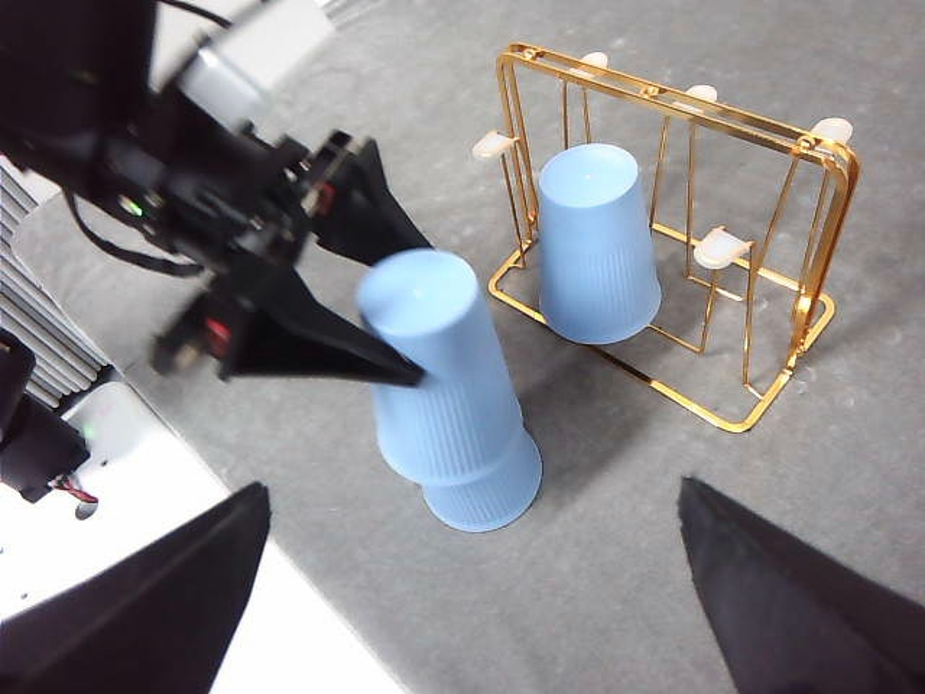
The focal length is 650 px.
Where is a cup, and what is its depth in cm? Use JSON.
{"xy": [599, 282], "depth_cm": 39.2}
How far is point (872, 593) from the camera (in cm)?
8.1
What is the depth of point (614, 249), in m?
0.378
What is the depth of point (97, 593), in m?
0.083
